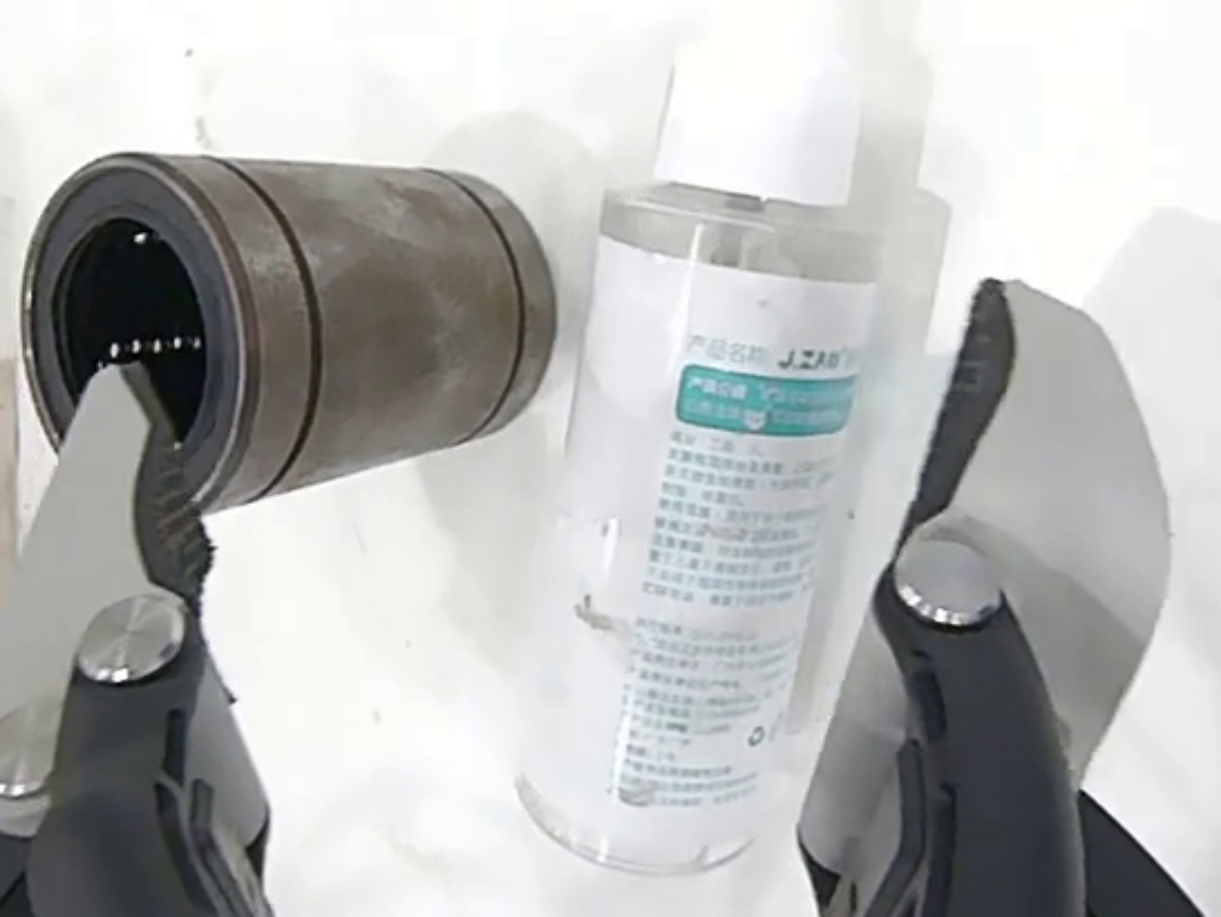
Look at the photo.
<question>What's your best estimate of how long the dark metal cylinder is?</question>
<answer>~8.0 centimetres</answer>
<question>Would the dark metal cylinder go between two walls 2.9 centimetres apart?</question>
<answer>No</answer>
